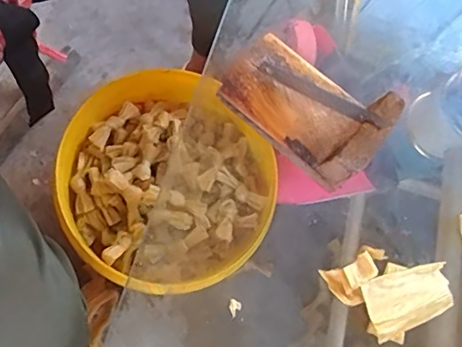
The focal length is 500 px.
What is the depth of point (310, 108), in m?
0.319
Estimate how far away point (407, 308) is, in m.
0.326
